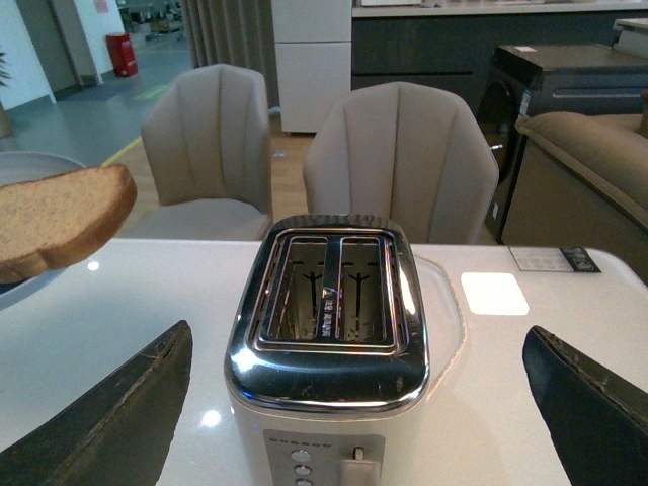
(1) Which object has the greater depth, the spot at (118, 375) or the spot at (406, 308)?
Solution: the spot at (406, 308)
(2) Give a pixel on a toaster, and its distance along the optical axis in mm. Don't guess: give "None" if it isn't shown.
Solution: (329, 324), 321 mm
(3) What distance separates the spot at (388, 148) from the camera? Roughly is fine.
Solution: 1105 mm
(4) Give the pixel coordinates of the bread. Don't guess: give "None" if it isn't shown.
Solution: (56, 217)
